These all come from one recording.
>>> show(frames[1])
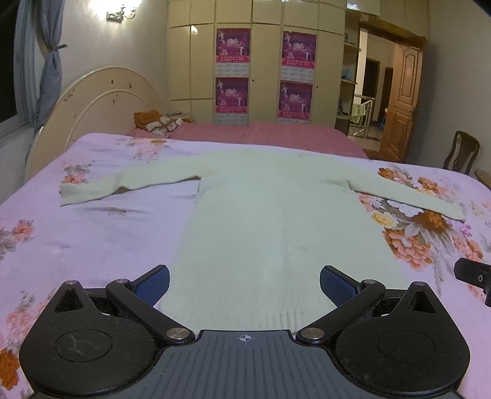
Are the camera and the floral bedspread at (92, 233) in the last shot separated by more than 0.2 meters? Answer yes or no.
yes

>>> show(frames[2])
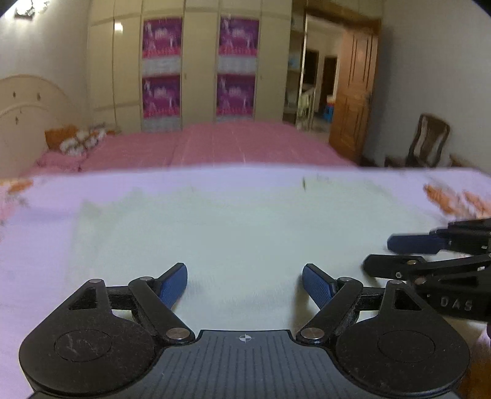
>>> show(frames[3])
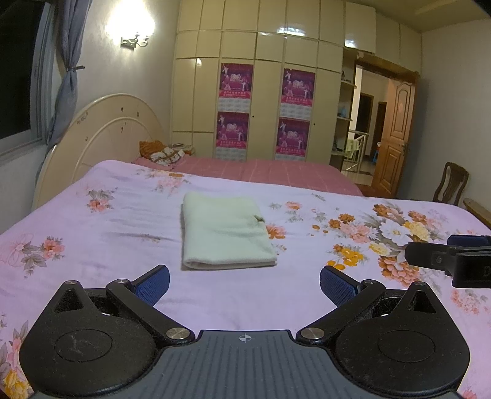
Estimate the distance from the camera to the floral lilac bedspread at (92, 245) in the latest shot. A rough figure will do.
0.43 meters

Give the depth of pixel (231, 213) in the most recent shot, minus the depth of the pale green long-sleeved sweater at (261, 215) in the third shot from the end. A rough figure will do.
0.11 meters

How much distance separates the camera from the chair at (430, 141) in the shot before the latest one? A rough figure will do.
1.78 meters

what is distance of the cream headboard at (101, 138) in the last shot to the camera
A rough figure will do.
1.32 meters

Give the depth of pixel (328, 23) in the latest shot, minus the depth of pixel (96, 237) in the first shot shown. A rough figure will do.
1.67 meters

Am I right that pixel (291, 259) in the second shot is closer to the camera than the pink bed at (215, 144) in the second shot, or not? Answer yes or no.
yes

